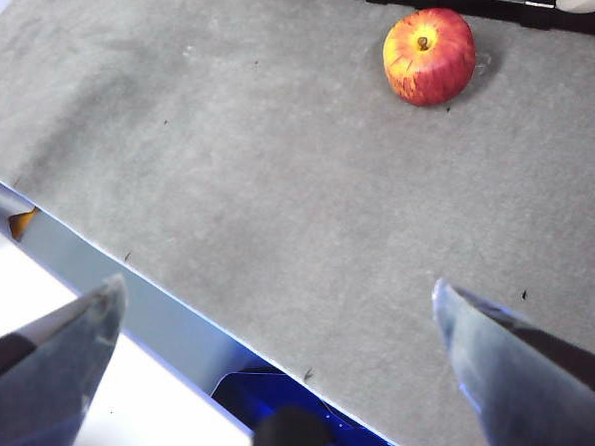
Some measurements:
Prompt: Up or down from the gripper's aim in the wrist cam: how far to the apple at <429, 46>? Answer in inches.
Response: up 2.4 inches

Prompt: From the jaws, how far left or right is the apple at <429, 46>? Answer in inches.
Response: right 4.4 inches

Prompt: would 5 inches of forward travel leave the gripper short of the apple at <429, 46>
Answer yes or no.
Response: yes

